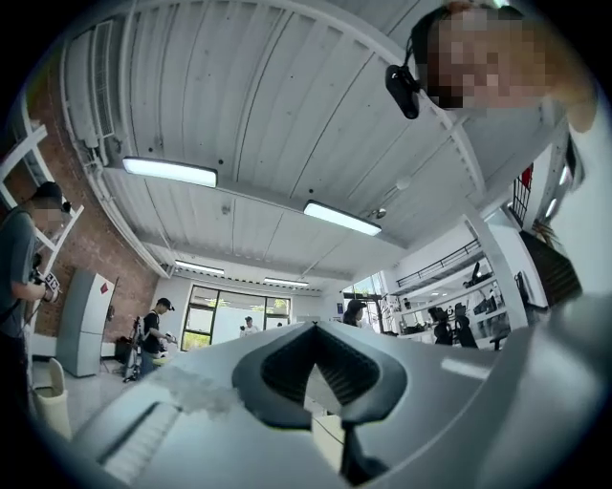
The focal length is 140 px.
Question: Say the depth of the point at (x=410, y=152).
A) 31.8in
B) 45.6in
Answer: B)

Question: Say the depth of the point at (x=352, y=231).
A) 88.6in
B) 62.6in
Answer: A)

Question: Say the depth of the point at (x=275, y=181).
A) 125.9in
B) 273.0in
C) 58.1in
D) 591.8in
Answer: C)

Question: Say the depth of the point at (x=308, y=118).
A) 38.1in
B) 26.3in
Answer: A)

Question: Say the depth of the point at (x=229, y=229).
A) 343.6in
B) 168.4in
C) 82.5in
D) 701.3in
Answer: C)

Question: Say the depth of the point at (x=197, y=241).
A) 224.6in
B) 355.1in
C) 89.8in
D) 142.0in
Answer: C)

